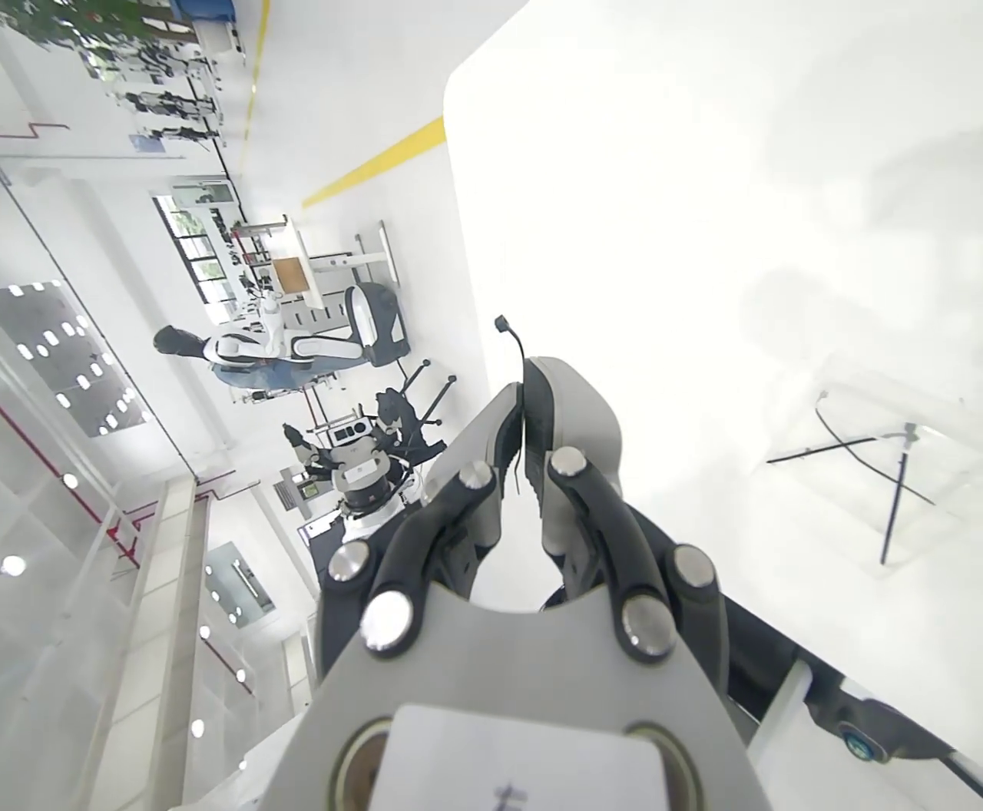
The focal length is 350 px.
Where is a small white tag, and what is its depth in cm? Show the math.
Pixel: (445, 759)
Edge pixels: (383, 758), (660, 758)
Size in the image = 660 − 383 = 277 px
Real size ≈ 3.5 cm
Distance from the camera = focal length × real size / size in the image = 350 × 3.5 / 277 = 4.4 cm
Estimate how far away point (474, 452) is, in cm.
9.6
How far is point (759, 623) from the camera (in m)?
0.67
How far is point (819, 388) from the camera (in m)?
0.24
